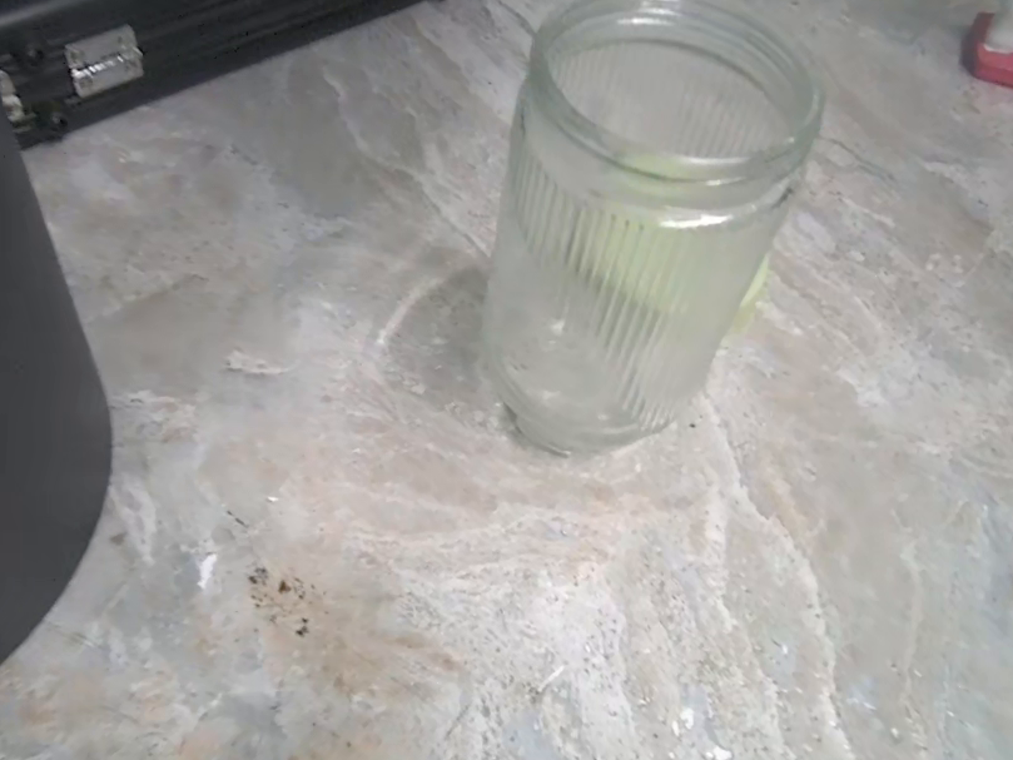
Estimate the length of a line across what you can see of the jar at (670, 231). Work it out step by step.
True size ~ 7.9 cm
Endpoints: (503, 184), (767, 259)
Size in the image = sqrt((767 - 503)**2 + (259 - 184)**2) = 274 px
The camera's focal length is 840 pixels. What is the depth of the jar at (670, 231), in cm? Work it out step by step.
Depth = focal length * true size / size in the image = 840 * 7.9 / 274 = 24.2 cm
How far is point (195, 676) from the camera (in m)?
0.263
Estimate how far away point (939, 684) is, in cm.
27.0
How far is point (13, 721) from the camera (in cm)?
25.3
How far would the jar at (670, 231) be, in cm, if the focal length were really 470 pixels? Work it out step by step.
Depth = focal length * true size / size in the image = 470 * 7.9 / 274 = 13.6 cm
